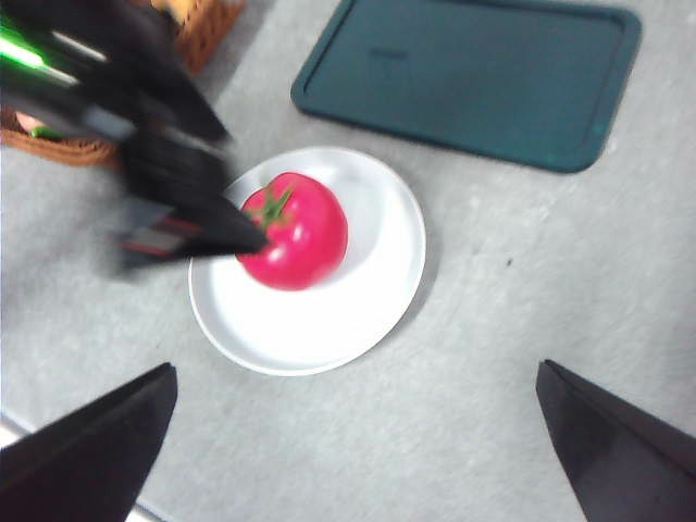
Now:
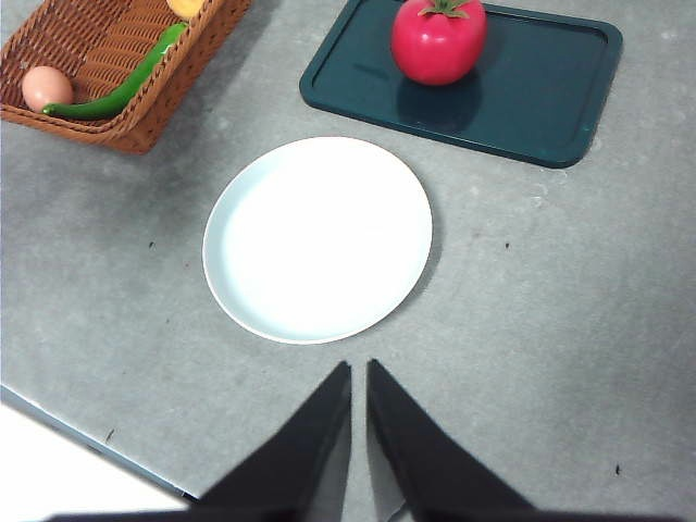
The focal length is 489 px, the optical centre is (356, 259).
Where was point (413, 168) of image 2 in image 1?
[408, 179]
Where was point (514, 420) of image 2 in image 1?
[514, 459]
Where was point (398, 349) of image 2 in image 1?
[390, 378]
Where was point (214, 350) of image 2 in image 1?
[203, 378]
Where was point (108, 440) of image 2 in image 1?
hidden
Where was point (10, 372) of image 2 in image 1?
[8, 398]
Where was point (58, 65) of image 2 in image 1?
hidden
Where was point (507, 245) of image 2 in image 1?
[508, 262]
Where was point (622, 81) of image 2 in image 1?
[641, 72]
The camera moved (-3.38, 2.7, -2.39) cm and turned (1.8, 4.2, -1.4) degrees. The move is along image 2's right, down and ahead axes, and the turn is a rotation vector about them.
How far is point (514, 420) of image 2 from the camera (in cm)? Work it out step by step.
Same point in image 1: (514, 459)
Lens distortion: small
With the camera's turn undone = (514, 459) rotated by (-1.8, -4.2, 1.4) degrees = (472, 476)
Shift in y = 476 - 420 = 56 px
Pixels from centre = 476 - 259 = 217 px
Depth = (focal length * move down - pixels from centre * move ahead) / shift = (489 * 2.7 - 217 * (-2.39)) / 56 = (1320.3 - (-518.63)) / 56 = 1838.93 / 56 = 32.8 cm
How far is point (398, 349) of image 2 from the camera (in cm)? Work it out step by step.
Same point in image 1: (390, 378)
Lens distortion: small
With the camera's turn undone = (390, 378) rotated by (-1.8, -4.2, 1.4) degrees = (351, 394)
Shift in x = 351 - 398 = -47 px
Pixels from centre = 351 - 356 = -5 px
Depth = (focal length * move right - pixels from centre * move ahead) / shift = (489 * (-3.38) - (-5) * (-2.39)) / (-47) = (-1652.82 - 11.95) / (-47) = -1664.77 / (-47) = 35.4 cm
